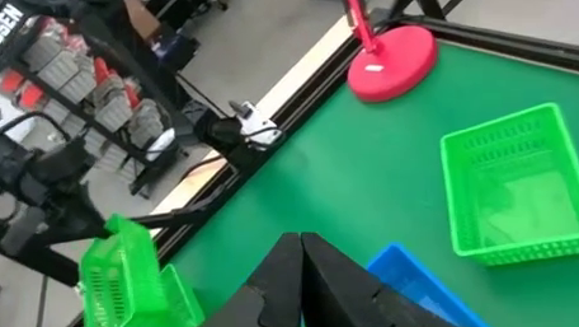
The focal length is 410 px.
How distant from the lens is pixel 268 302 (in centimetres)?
6.5

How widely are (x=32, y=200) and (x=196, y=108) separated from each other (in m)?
0.288

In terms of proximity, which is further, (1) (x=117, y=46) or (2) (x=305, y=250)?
(1) (x=117, y=46)

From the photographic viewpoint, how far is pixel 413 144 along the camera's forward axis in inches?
22.39

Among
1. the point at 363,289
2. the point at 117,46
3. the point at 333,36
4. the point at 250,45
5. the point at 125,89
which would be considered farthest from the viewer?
the point at 250,45

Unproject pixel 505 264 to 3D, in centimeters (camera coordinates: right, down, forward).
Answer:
(20.8, 9.7, 40.7)

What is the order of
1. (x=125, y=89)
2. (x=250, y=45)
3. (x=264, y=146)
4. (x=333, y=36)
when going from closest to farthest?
(x=264, y=146), (x=333, y=36), (x=125, y=89), (x=250, y=45)

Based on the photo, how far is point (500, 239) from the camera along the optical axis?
42.2cm

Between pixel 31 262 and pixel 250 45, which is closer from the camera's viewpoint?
pixel 31 262

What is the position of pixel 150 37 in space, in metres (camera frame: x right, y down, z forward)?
(-1.198, -1.080, 3.468)

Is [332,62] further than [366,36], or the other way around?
[332,62]

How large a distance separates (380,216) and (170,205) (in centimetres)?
47.5

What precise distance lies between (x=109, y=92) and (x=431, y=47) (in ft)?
7.952

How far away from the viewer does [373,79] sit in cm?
65.9

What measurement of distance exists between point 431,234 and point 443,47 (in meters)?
0.317

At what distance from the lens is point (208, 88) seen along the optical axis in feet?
9.999

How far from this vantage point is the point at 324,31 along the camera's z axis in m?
2.517

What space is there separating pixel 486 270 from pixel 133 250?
407 millimetres

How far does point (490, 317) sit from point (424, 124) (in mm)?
272

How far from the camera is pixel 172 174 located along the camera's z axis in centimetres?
259.9

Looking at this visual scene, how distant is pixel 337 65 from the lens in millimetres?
768

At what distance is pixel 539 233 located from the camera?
0.406m

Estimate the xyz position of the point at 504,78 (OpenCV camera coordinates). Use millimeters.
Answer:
(273, -108, 546)
